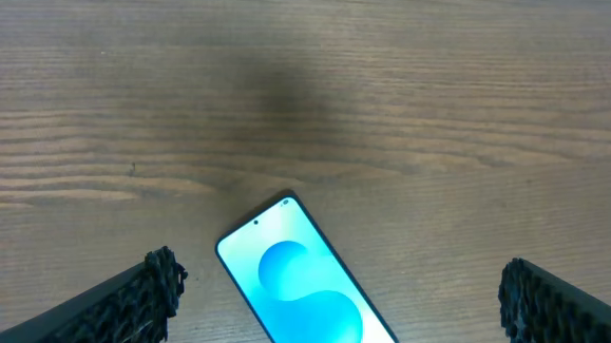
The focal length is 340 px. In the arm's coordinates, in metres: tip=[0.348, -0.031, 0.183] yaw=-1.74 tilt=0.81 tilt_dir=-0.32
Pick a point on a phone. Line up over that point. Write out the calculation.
Phone: at (308, 301)
Where the gripper would land: (301, 279)
Offset right in the picture ≈ 0.006 m
Offset up in the picture ≈ -0.016 m
Picture right, in the arm's axes = (cos(yaw), sin(yaw)) = (cos(-1.74), sin(-1.74)) = (-0.168, -0.986)
Picture up, in the arm's axes = (-sin(yaw), cos(yaw)) = (0.986, -0.168)
Move = offset right · picture right + offset up · picture up = 0.006 · (-0.168, -0.986) + (-0.016) · (0.986, -0.168) = (-0.017, -0.003) m
Goal = tip + move = (0.348, -0.031) + (-0.017, -0.003) = (0.331, -0.034) m
Length of the move = √((-0.017)² + (-0.003)²) = 0.017 m
Lined up already (within 0.02 m)? 0.017 < 0.02, so yes
